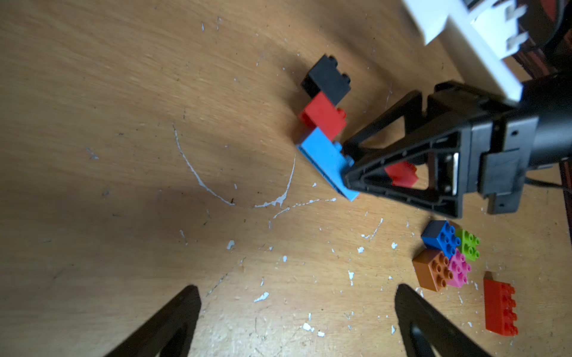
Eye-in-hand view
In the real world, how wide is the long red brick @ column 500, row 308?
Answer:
about 4.2 cm
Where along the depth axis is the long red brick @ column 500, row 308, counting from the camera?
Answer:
about 27.3 cm
